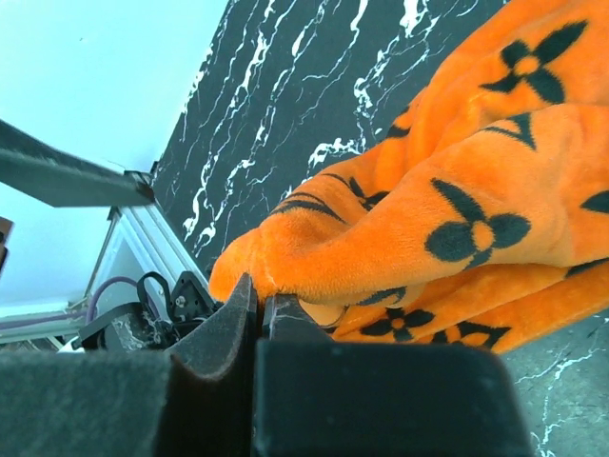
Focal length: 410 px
Estimate how far from the lens the spot at (x=437, y=329) is. Roughly is fine.
Answer:
Maybe 311mm.
What's the z-distance of the pillowcase @ (x=293, y=276) from the camera? Roughly is fine.
Answer:
It's roughly 125mm from the lens.
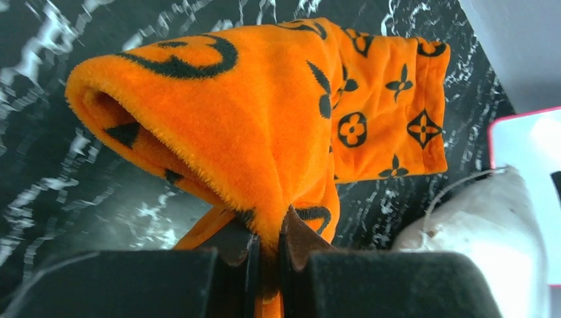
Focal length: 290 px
Estimate how far from the lens the spot at (x=281, y=205) is. Roughly is fine.
Answer:
Maybe 107mm.
What's the z-distance of the spot at (x=491, y=258) from the camera? Roughly is fine.
Answer:
It's roughly 389mm from the lens.
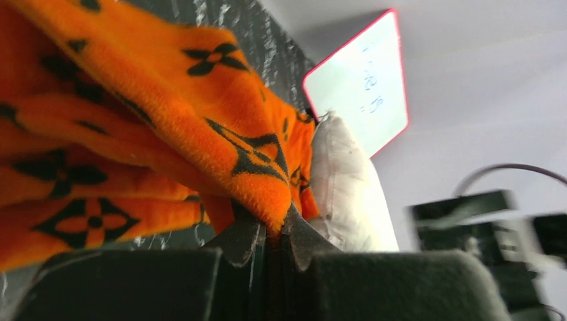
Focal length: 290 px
Estimate how far from the lens the spot at (x=278, y=180) is. Roughly is fine.
Answer:
Maybe 117mm.
What's the z-distance of the fabric @ (x=200, y=127) from the camera? Roughly is fine.
Answer:
It's roughly 116mm from the lens.
